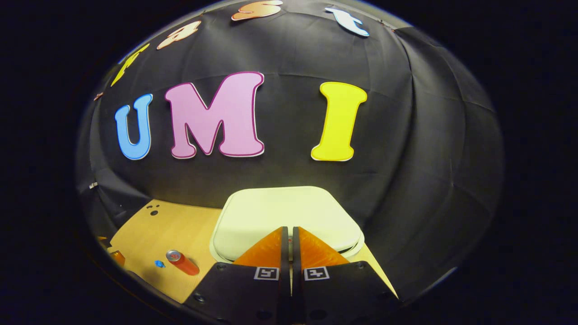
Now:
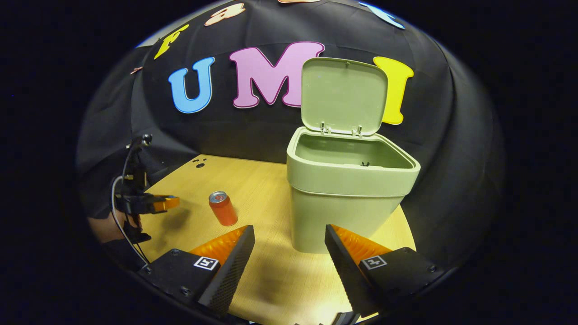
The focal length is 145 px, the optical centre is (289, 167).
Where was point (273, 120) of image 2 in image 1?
[215, 171]
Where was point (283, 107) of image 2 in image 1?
[221, 157]
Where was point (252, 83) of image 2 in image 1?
[187, 130]
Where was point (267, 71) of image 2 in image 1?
[200, 115]
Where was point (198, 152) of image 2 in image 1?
[150, 197]
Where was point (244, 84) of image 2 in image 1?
[180, 131]
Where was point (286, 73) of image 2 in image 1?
[220, 117]
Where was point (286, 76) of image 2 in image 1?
[221, 121]
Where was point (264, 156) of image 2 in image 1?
[215, 203]
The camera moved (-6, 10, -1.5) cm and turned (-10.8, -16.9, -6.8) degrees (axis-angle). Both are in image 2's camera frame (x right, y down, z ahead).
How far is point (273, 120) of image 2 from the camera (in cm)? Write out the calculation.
Match in image 1: (215, 171)
Lens distortion: too large to triangulate
Depth ≈ 54.2 cm
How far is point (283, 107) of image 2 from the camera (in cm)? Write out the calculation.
Match in image 1: (221, 157)
Lens distortion: too large to triangulate
Depth ≈ 49.3 cm
